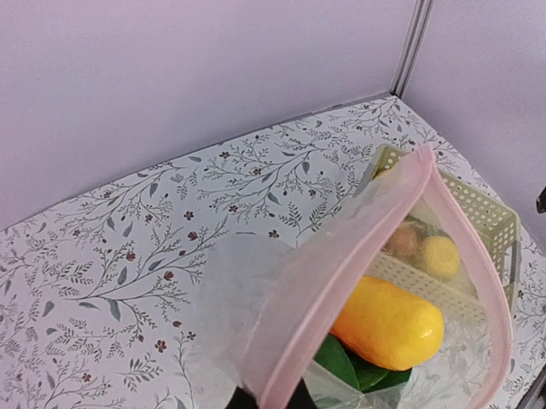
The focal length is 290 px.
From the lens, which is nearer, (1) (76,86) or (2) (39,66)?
(2) (39,66)

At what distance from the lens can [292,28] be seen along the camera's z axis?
1.516 feet

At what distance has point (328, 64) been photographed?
567 millimetres

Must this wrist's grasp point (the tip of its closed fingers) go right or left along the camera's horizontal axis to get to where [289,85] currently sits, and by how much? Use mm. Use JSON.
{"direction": "right", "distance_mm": 40}

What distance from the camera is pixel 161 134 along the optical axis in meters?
0.501

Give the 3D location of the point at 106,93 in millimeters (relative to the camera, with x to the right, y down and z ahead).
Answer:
(-257, -169, 387)

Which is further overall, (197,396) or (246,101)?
(246,101)

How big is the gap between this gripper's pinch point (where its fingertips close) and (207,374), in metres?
0.297

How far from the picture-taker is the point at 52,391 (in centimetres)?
27.7

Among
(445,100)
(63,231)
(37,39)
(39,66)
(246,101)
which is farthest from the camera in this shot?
(445,100)

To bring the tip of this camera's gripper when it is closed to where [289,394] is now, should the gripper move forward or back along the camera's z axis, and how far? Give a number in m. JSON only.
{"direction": "back", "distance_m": 0.034}

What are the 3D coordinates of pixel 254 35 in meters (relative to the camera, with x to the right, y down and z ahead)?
(-0.026, -0.281, 0.440)

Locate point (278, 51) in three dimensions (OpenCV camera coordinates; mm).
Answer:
(15, -275, 489)

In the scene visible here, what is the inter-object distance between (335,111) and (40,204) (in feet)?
2.195

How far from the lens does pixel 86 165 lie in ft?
1.503

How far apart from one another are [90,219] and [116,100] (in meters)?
0.215

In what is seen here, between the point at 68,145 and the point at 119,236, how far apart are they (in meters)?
0.182

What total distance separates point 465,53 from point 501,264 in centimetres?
47.1

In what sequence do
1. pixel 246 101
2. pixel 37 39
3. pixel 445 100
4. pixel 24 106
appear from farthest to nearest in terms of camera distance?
pixel 445 100
pixel 246 101
pixel 24 106
pixel 37 39

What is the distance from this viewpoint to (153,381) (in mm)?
311

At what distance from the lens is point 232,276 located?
406 mm

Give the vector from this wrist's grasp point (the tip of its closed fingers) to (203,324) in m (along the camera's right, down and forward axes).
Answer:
(-0.091, 0.116, 0.270)

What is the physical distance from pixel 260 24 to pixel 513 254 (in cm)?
56.4

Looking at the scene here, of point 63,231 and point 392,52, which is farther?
point 392,52

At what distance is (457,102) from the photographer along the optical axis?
58.7cm

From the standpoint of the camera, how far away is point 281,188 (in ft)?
1.652

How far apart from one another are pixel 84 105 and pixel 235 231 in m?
0.320
